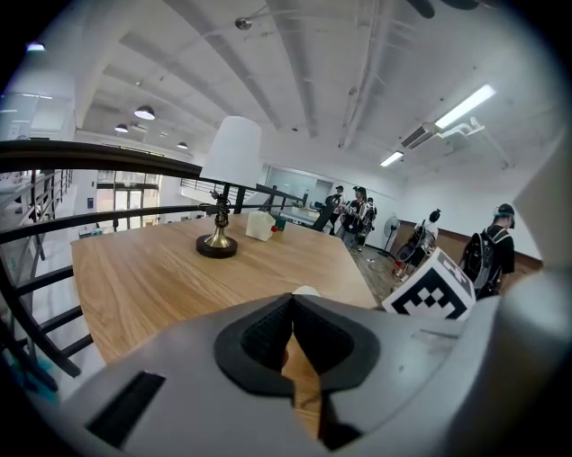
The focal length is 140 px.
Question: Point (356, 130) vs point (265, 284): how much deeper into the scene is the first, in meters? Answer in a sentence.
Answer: Point (356, 130) is more remote from the camera than point (265, 284) by 2.94 meters.

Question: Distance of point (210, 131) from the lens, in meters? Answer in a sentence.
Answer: Point (210, 131) lies at roughly 4.79 meters from the camera.

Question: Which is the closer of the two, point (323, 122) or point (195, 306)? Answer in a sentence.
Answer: Between point (323, 122) and point (195, 306), the one more in the foreground is point (195, 306).

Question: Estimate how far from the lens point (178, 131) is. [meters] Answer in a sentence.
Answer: The distance between the camera and point (178, 131) comes out to 4.54 meters.

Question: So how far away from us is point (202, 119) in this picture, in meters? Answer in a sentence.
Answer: The distance between the camera and point (202, 119) comes out to 4.15 meters.

